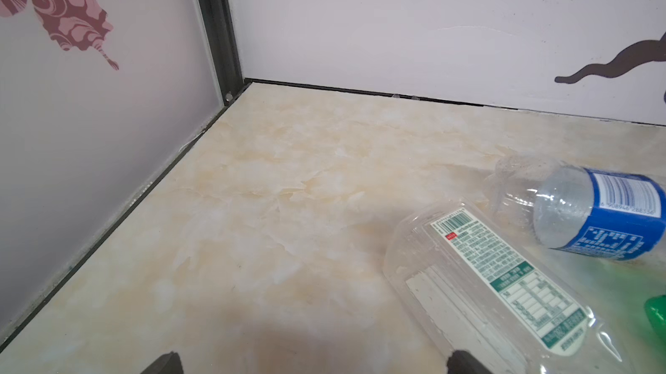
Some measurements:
<question>Should the gripper head left in the camera's view if it wants to get sideways closer to the Pocari Sweat bottle at (599, 213)?
(A) yes
(B) no</question>
<answer>B</answer>
<question>Is the claim 'the Pocari Sweat bottle at (599, 213) is not on the right side of the photo' correct?
(A) no
(B) yes</question>
<answer>A</answer>
